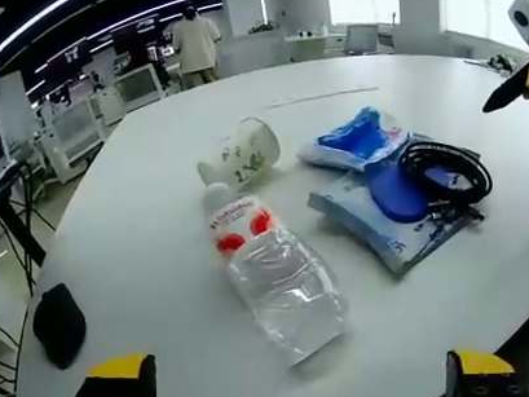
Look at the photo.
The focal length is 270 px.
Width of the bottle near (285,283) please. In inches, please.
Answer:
~2.0 inches
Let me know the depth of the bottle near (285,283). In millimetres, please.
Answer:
~163 millimetres
